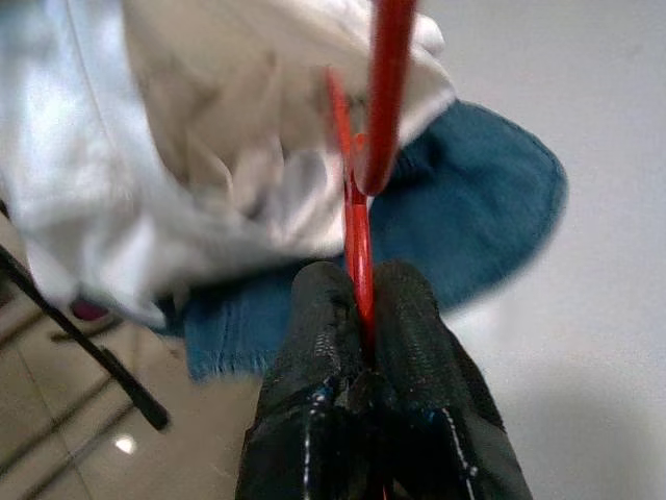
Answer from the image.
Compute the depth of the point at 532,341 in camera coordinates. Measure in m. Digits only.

0.19

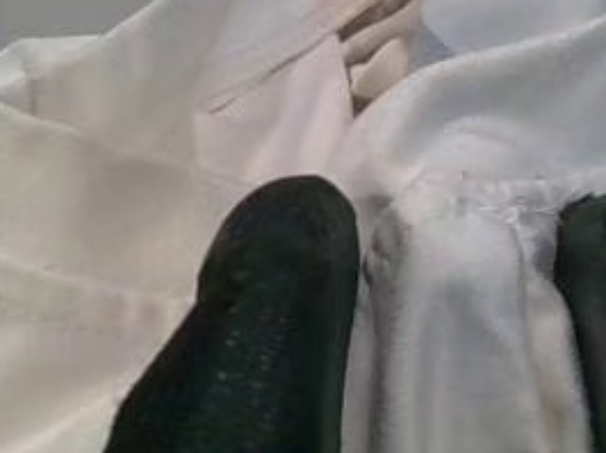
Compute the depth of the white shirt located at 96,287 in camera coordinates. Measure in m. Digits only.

0.12

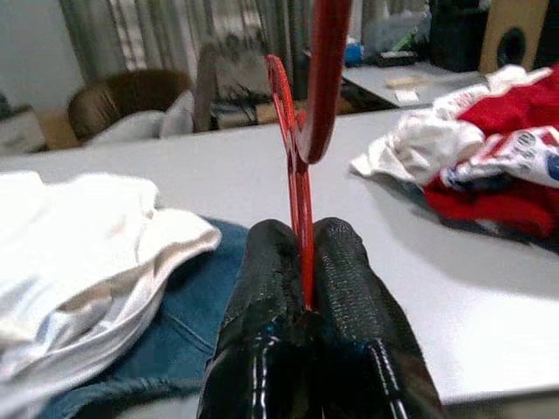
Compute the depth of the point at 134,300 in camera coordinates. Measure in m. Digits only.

0.26

